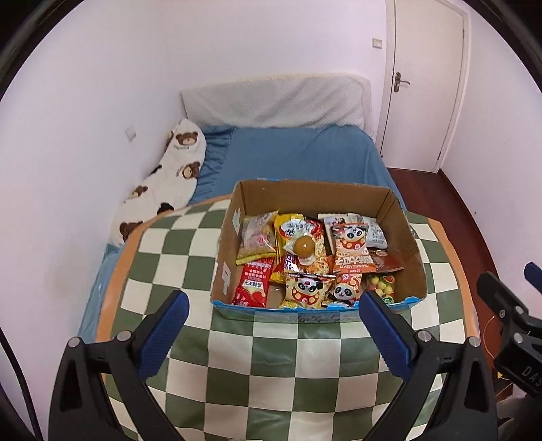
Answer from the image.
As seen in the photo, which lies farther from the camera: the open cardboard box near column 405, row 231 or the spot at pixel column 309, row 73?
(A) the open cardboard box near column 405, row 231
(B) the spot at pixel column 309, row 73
B
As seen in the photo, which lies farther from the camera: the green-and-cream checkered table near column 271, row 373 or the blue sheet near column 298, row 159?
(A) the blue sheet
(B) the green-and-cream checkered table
A
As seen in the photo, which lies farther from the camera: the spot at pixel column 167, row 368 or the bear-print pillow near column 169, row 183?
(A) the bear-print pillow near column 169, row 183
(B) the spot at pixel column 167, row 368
A
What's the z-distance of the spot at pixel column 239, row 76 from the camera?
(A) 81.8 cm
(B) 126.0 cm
B
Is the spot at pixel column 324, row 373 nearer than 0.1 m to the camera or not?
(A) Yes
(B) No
B
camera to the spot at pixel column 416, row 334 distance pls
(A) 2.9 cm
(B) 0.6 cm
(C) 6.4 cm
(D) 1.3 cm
C
